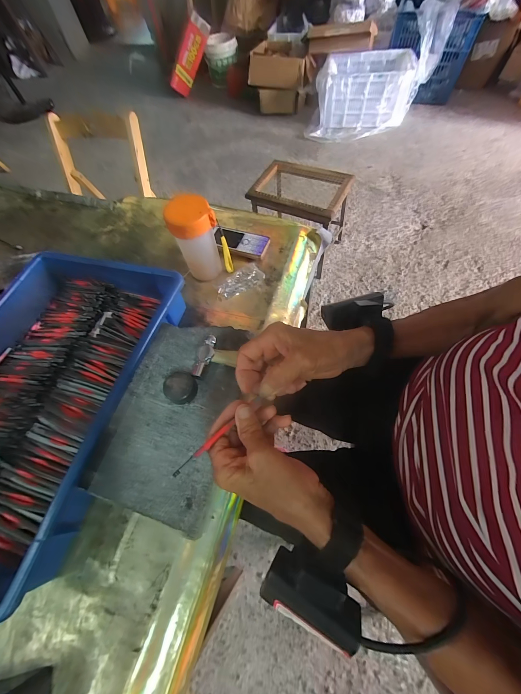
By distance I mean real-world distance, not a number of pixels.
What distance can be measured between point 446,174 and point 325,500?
6.102 feet

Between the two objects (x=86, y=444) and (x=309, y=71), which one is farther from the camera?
(x=309, y=71)

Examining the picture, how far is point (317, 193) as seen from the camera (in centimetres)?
146.7

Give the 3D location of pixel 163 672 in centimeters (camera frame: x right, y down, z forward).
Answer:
(-9.9, 33.0, 27.0)

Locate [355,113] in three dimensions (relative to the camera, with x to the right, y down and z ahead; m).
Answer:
(0.593, -1.450, 1.657)

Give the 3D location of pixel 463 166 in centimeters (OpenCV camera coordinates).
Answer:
(110.6, -98.8, 145.5)

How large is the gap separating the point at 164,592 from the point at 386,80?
229.7 cm

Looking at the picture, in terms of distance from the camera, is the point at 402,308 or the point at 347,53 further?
the point at 347,53

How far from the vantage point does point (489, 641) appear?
182mm

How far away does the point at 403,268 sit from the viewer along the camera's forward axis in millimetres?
1162

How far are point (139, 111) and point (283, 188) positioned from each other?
4.457 feet

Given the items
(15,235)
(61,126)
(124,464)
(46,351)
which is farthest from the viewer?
(61,126)

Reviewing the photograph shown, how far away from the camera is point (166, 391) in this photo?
32.4 centimetres

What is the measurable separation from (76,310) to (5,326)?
0.334 feet

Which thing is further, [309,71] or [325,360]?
[309,71]

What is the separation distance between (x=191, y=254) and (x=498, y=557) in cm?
49.6

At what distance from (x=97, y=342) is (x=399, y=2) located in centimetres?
266.3

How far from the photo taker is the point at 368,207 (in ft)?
4.494

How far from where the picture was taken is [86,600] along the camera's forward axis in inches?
11.57

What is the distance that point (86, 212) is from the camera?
62.4cm

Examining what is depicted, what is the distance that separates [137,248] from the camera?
0.559m

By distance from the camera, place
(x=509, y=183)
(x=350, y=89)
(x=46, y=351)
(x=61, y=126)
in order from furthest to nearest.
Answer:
(x=350, y=89) → (x=509, y=183) → (x=61, y=126) → (x=46, y=351)

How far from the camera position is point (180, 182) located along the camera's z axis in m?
1.625
